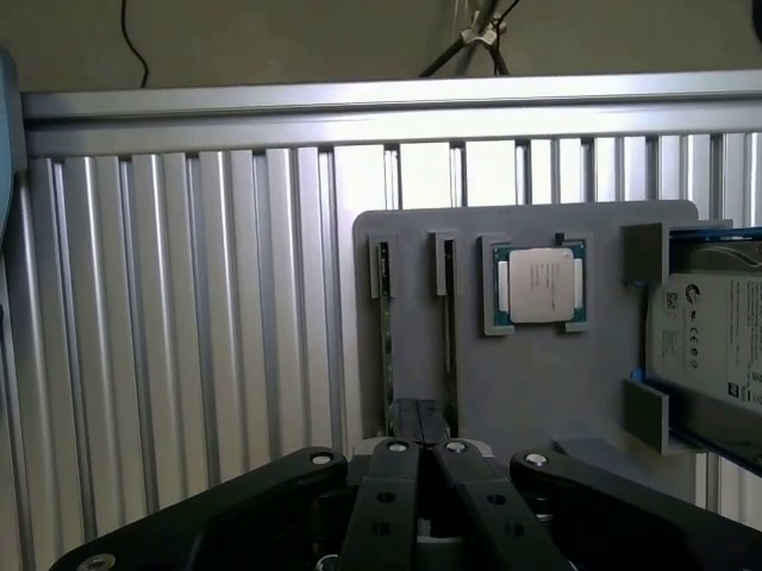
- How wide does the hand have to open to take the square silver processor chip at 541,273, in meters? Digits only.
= 0.037
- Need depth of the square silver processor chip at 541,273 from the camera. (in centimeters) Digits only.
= 26.7
